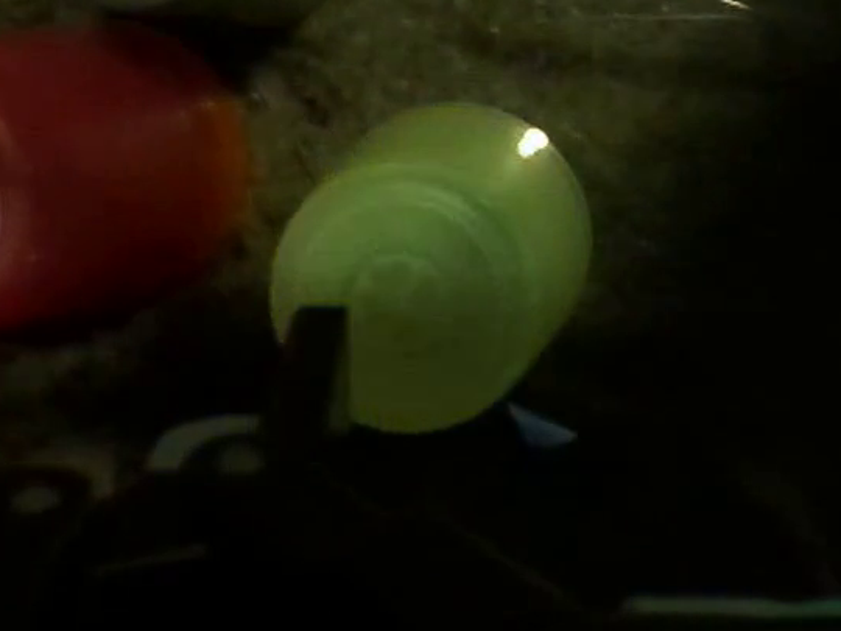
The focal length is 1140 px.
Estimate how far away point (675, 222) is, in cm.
30.4
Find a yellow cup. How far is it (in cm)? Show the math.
Location: (438, 237)
Edges: (338, 171), (536, 359)
Size in the image = sqrt((536 - 338)**2 + (359 - 171)**2) = 273 px
Real size ~ 5.5 cm
Depth = focal length * real size / size in the image = 1140 * 5.5 / 273 = 23.0 cm
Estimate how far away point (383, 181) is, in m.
0.226
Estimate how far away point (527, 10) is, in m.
0.302
